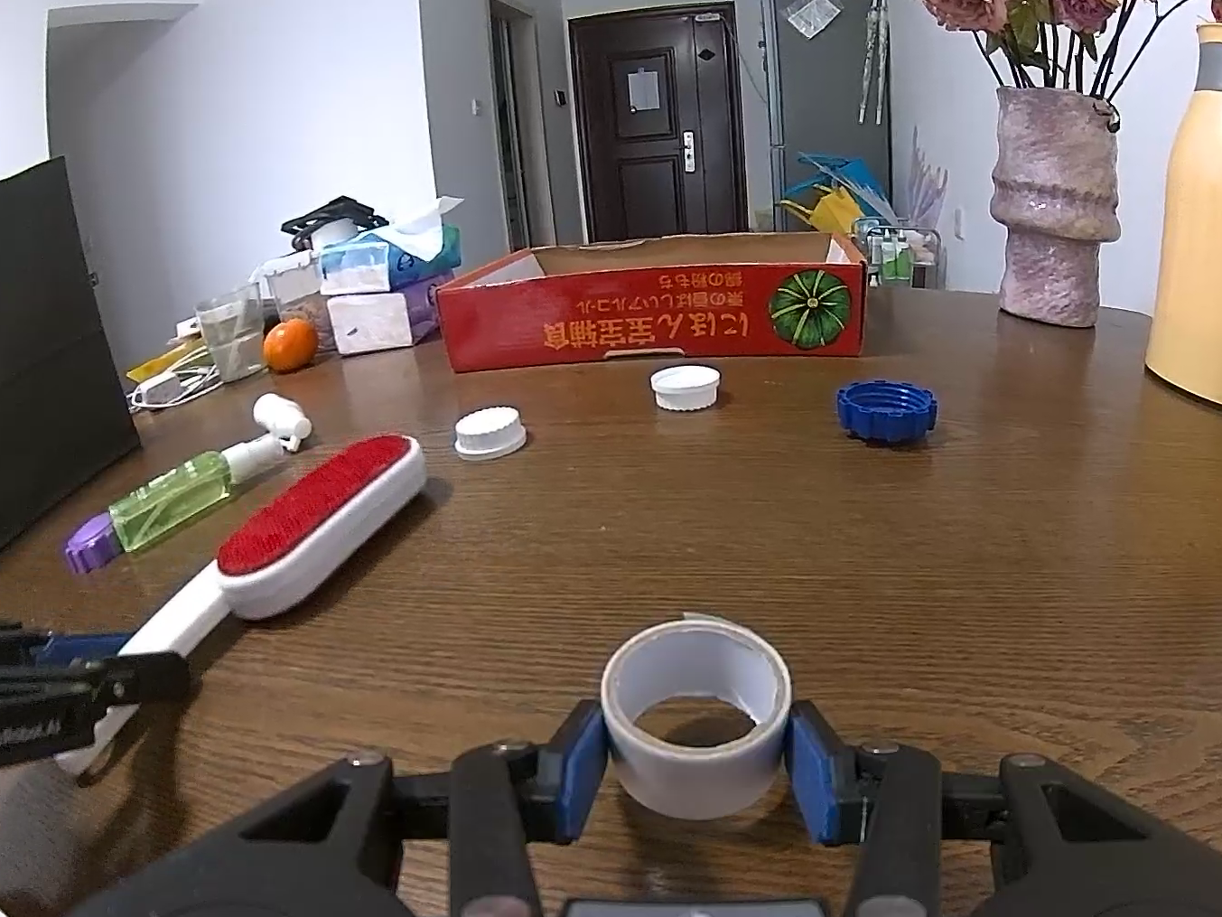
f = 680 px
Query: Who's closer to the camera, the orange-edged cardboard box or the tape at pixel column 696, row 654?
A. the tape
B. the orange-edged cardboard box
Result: A.
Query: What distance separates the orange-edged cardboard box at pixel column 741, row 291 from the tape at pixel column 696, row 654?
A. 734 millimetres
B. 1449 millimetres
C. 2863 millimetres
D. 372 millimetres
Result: D.
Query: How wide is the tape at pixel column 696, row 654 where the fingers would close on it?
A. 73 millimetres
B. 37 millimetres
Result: B.
